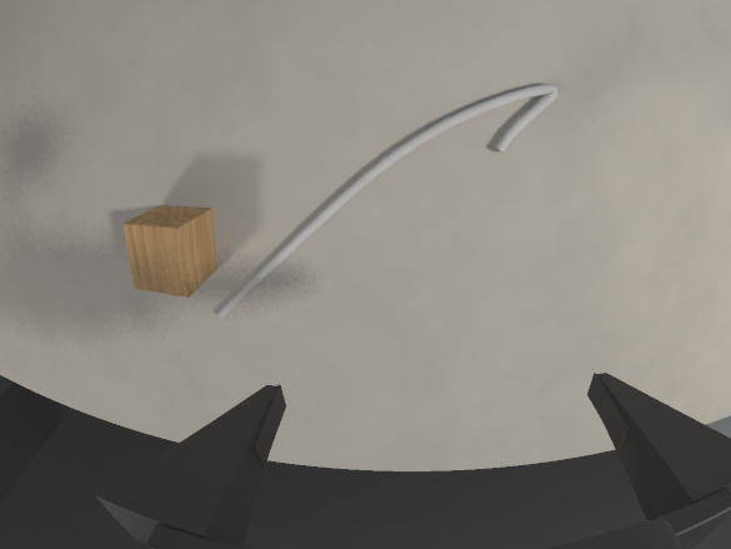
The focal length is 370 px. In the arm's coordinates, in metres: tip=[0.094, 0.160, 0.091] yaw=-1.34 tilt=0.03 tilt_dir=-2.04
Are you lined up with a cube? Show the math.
Cube: pixel (171, 249)
Where the gripper would land: (419, 259)
Error right in the picture ≈ -0.124 m
Error up in the picture ≈ 0.023 m
Picture right, in the arm's axes = (cos(yaw), sin(yaw)) = (cos(-1.34), sin(-1.34)) = (0.229, -0.973)
Picture up, in the arm's axes = (-sin(yaw), cos(yaw)) = (0.973, 0.229)
Move = error right × picture right + error up × picture up = -0.124 × (0.229, -0.973) + 0.023 × (0.973, 0.229) = (-0.006, 0.126) m
Target = tip + move = (0.094, 0.160) + (-0.006, 0.126) = (0.088, 0.286) m
Distance to move = √((-0.006)² + 0.126²) = 0.126 m
Lined up (within 0.02 m)? 0.126 ≥ 0.02, so no
